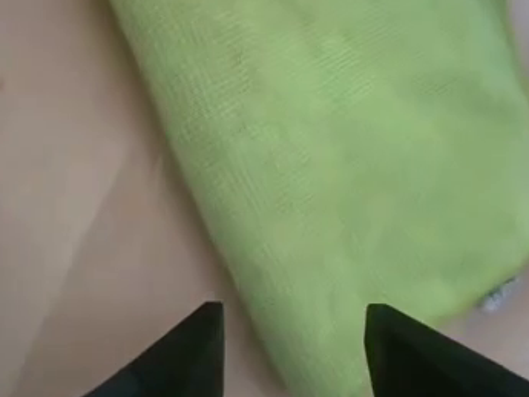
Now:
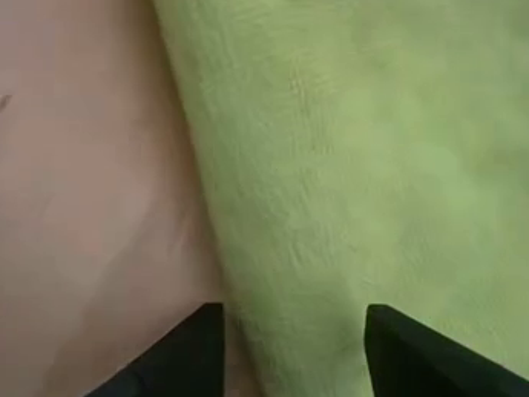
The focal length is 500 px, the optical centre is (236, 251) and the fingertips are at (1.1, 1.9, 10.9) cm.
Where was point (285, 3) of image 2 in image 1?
out of view
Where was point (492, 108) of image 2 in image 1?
[418, 37]
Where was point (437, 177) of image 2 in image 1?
[381, 115]
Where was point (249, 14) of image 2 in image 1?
out of view
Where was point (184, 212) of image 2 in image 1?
[154, 157]
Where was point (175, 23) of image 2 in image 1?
[127, 12]
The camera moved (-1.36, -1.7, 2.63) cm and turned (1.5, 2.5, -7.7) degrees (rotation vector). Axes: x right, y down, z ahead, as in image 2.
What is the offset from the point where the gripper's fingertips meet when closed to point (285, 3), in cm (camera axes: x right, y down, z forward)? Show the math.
Same point in image 1: out of view, so can't triangulate
Depth by eye ≈ 11.1 cm
Right of the camera = (x − centre x) × depth ÷ focal length = (285 − 236) × 11.1 ÷ 500 = 1.1 cm
Down from the camera = (y − centre y) × depth ÷ focal length = (3 − 251) × 11.1 ÷ 500 = -5.5 cm
From the fingertips = (right, down, depth) − fingertips = (1.1, -5.5, 11.1) − (1.1, 1.9, 10.9) = (0.0, -7.4, 0.2) cm
Would the fingertips close on that exact spot? no
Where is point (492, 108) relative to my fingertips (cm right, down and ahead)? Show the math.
Same point in image 1: (418, 37)
Lens distortion: small
With the camera's turn undone = (418, 37) rotated by (-1.5, -2.5, 7.7) degrees = (417, 80)
Disparity in x = 417 − 492 = -75 px
Pixels from centre = 417 − 236 = 181 px
Depth = (focal length × move right − pixels from centre × move ahead) ÷ disparity = (500 × (-1.36) − 181 × 2.63) ÷ (-75) = (-680 − 476.03) ÷ (-75) = -1156.03 ÷ (-75) = 15.4 cm
Right of the camera = (x − centre x) × depth ÷ focal length = (492 − 236) × 15.4 ÷ 500 = 7.9 cm
Down from the camera = (y − centre y) × depth ÷ focal length = (108 − 251) × 15.4 ÷ 500 = -4.4 cm
From the fingertips = (right, down, depth) − fingertips = (7.9, -4.4, 15.4) − (1.1, 1.9, 10.9) = (6.8, -6.3, 4.5) cm
Would the fingertips close on that exact spot? no
